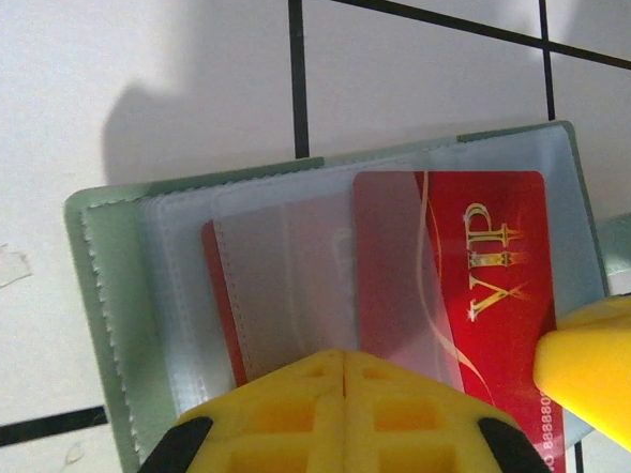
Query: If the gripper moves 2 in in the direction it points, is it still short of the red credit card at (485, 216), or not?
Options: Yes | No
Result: No
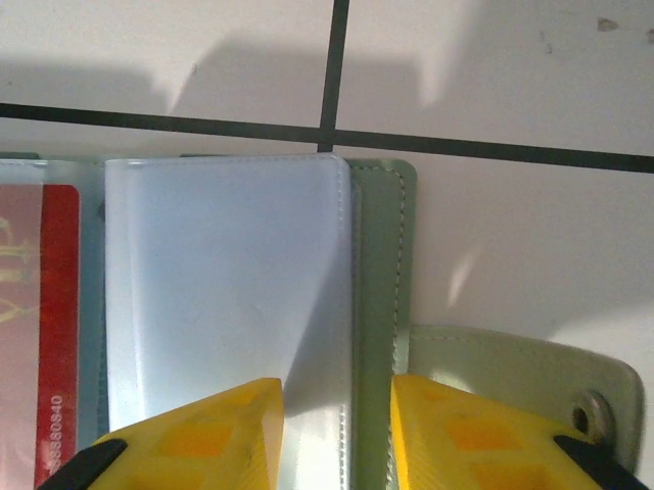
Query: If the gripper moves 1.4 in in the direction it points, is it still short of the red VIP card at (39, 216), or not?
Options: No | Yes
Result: No
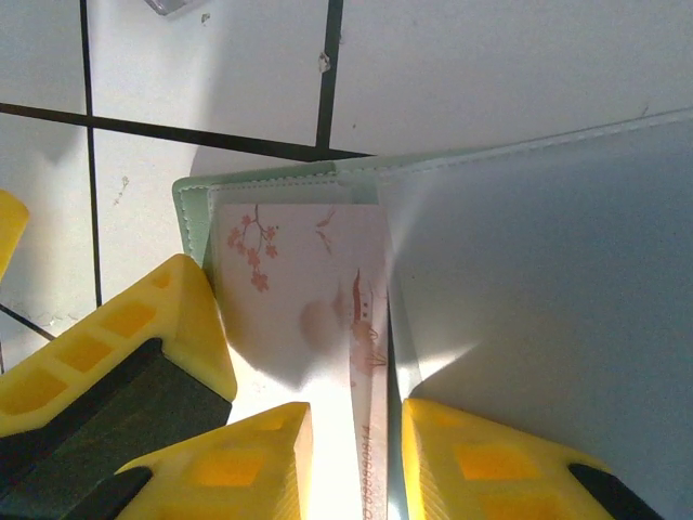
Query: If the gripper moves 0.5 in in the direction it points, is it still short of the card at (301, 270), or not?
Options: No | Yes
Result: Yes
